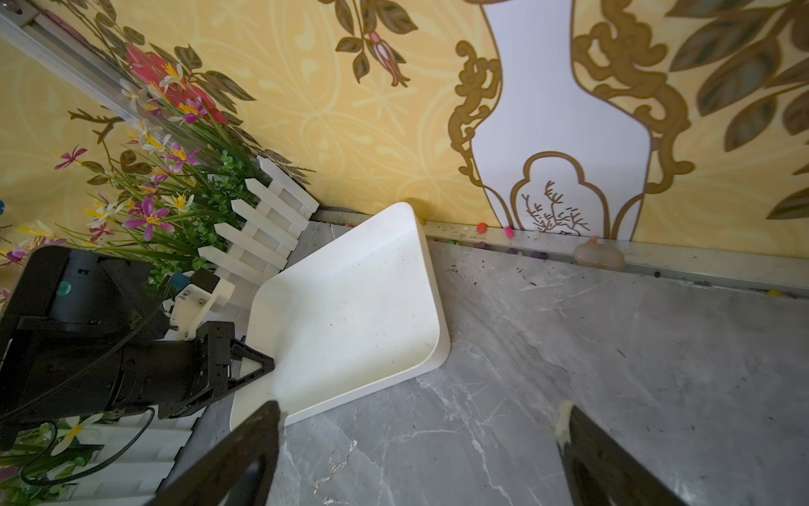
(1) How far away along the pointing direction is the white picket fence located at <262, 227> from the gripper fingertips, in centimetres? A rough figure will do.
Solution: 35 centimetres ahead.
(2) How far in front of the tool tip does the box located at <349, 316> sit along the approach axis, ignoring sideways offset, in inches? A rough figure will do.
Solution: About 9 inches.
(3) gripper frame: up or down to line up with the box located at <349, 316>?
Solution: The gripper should go down.
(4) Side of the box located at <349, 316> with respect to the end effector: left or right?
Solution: Easy: left.
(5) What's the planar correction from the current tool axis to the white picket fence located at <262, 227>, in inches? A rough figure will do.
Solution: You'd move 9 inches left and 3 inches down.
